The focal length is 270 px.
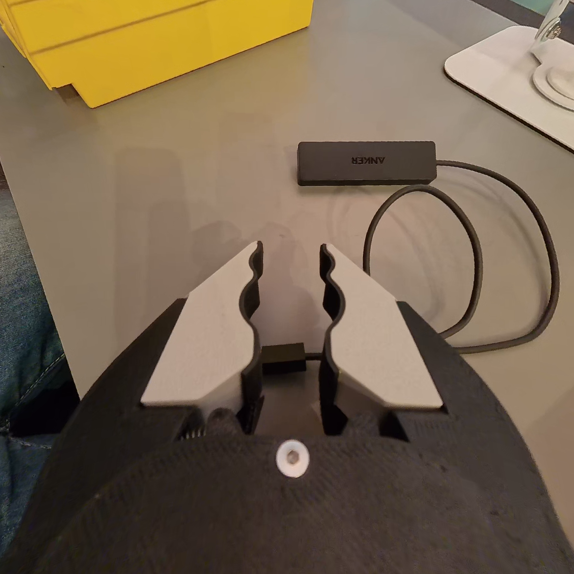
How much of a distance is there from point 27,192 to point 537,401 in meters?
0.37

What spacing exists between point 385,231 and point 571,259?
13.1cm

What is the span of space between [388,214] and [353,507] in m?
0.19

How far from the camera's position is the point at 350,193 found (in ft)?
0.69

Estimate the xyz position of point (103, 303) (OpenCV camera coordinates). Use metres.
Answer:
(-0.115, 0.009, 0.173)

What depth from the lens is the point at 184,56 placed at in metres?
0.25

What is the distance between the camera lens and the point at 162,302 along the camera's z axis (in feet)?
0.57

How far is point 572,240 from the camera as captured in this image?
0.19 meters

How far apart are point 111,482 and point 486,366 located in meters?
0.18

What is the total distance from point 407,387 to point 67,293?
20.1 cm

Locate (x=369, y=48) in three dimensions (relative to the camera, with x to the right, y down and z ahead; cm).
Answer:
(9.4, -27.4, 29.2)

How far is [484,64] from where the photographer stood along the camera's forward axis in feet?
0.90

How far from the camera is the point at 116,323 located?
0.17 meters

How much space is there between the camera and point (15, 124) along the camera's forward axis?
234mm

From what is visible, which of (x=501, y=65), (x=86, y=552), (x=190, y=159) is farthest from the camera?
(x=501, y=65)

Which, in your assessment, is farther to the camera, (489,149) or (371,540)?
(489,149)

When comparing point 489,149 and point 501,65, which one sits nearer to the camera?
point 489,149

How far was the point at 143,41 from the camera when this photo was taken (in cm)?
22.3

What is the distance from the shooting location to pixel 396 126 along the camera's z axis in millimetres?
241

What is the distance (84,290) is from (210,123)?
174 millimetres

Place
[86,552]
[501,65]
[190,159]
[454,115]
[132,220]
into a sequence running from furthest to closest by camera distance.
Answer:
[501,65] → [454,115] → [190,159] → [132,220] → [86,552]

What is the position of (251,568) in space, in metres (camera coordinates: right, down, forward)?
(-0.005, 0.039, 0.041)

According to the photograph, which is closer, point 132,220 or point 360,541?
point 360,541
